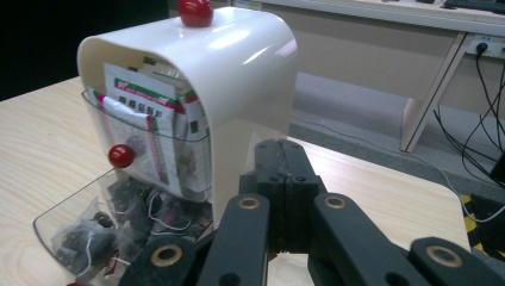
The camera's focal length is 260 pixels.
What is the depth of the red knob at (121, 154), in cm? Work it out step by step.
True size ≈ 1.6 cm
Endpoints: (121, 144), (121, 167)
Apparent size = 167 − 144 = 23 px
Depth = focal length × true size / apparent size = 260 × 1.6 / 23 = 18.1 cm
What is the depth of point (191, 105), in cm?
16.5
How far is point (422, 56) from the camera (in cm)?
122.5
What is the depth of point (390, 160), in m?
1.42
